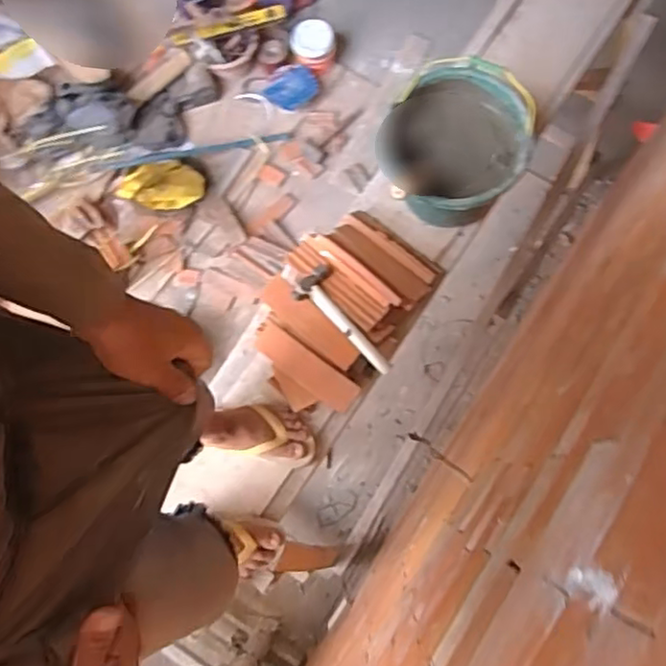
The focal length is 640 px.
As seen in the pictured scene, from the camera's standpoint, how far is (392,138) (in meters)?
1.334

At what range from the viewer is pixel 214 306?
8.001 feet

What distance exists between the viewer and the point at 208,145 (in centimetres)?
258.8

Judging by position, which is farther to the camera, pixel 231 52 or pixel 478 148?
pixel 231 52

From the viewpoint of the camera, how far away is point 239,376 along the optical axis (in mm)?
1363

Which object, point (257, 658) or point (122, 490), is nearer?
point (122, 490)

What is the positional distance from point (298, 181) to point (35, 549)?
2217 millimetres

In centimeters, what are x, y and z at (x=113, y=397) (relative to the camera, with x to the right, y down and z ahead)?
(-17.3, 4.9, 52.8)

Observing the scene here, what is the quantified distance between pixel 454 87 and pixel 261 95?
1.539 m

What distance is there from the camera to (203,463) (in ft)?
4.339

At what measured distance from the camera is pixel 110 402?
525 mm

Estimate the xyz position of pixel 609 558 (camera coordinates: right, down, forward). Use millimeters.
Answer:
(169, 136, 385)

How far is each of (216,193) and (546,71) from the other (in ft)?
4.673

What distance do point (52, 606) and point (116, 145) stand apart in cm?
238.7

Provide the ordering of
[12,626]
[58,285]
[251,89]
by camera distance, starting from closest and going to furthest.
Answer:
1. [12,626]
2. [58,285]
3. [251,89]

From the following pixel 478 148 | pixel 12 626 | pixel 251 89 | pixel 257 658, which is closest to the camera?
pixel 12 626

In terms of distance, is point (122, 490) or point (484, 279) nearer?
point (122, 490)

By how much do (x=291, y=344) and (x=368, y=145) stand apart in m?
1.474

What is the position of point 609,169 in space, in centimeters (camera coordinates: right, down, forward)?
(108.5, -64.6, 237.7)

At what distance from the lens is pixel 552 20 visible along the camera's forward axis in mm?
1546

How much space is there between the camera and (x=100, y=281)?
0.497 m

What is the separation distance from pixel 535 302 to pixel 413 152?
1151 mm

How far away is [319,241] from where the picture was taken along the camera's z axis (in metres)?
1.310
